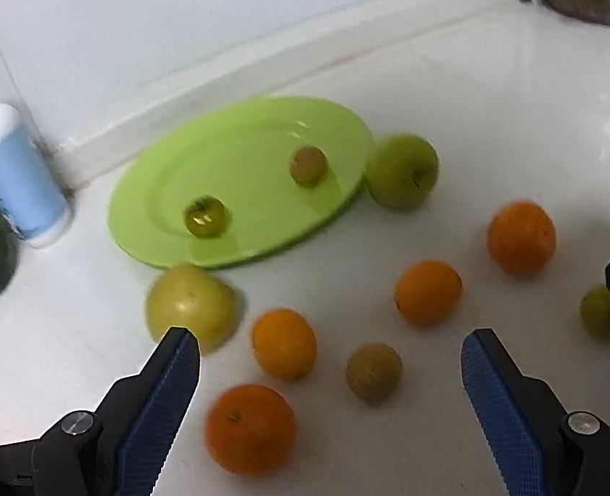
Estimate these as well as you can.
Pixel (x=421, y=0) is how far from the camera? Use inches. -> 20.1 in
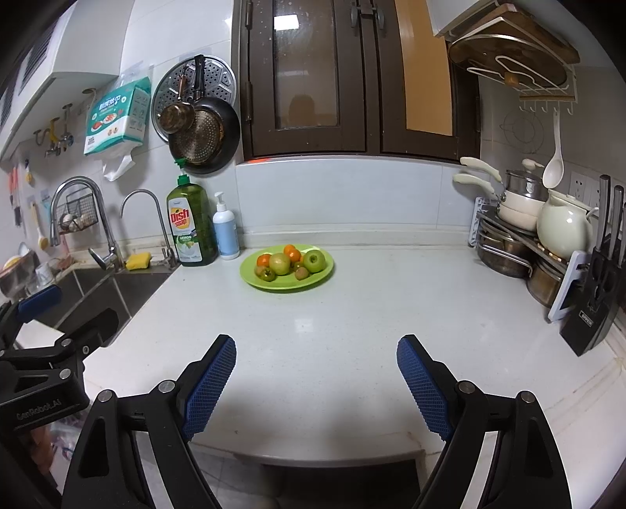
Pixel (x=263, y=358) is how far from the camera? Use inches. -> 13.4 in
